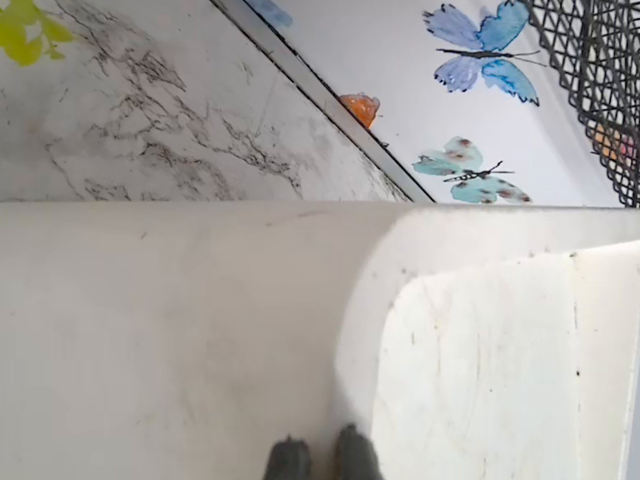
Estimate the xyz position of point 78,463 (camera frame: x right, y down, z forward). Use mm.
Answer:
(-62, 53, 150)

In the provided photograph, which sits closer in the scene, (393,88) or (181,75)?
(181,75)

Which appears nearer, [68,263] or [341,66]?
[68,263]

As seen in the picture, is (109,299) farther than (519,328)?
No

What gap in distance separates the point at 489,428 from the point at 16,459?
0.172 meters

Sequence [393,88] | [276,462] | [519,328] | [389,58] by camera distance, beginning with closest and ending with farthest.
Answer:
[276,462], [519,328], [389,58], [393,88]

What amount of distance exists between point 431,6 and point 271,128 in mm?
162

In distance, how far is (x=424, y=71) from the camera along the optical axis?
50.2cm

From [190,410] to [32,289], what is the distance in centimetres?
7.7

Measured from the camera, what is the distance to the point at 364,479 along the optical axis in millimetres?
90

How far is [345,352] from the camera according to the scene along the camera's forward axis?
0.318 ft

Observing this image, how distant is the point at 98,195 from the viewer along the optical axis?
355 mm

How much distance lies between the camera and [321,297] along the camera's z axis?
9.9 cm

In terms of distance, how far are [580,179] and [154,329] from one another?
58.8 centimetres

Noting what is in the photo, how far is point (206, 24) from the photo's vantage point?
1.349ft

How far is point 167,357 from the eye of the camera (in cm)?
12.3

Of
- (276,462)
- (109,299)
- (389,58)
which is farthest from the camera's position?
(389,58)

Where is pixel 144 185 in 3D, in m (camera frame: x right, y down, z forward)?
(-0.121, -0.036, 0.380)

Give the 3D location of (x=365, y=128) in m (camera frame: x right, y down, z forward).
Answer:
(0.050, -0.118, 0.612)

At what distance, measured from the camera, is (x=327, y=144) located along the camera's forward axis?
53.4 cm

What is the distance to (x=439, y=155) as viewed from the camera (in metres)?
0.627

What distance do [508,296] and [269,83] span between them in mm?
299

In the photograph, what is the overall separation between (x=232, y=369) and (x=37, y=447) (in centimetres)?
8.9
